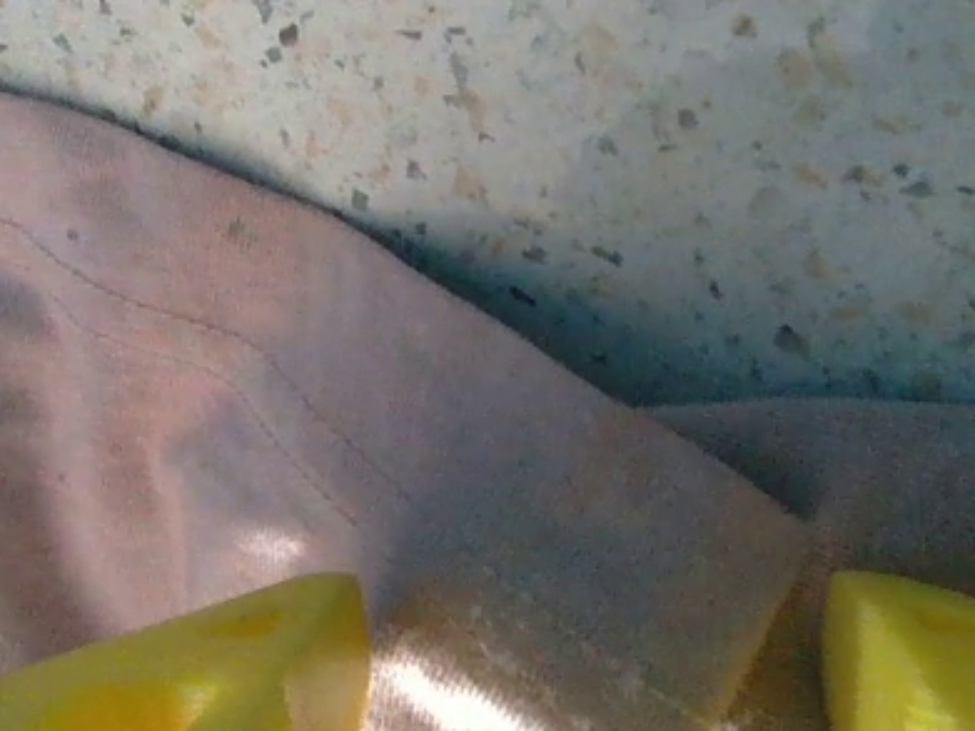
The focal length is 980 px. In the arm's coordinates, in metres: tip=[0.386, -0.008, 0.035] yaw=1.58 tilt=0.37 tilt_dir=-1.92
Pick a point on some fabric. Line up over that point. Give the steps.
Fabric: at (105, 390)
Going straight down, the gripper lands at: (591, 619)
Offset right in the image ≈ -0.074 m
Offset up in the image ≈ 0.005 m
Image right, in the arm's axes = (cos(yaw), sin(yaw)) = (cos(1.58), sin(1.58)) = (-0.009, 1.000)
Image up, in the arm's axes = (-sin(yaw), cos(yaw)) = (-1.000, -0.009)
Move = offset right × image right + offset up × image up = -0.074 × (-0.009, 1.000) + 0.005 × (-1.000, -0.009) = (-0.004, -0.074) m
Goal = tip + move = (0.386, -0.008) + (-0.004, -0.074) = (0.382, -0.082) m
Distance to move = √((-0.004)² + (-0.074)²) = 0.074 m
Already lined up (within 0.02 m)? 0.074 ≥ 0.02, so no
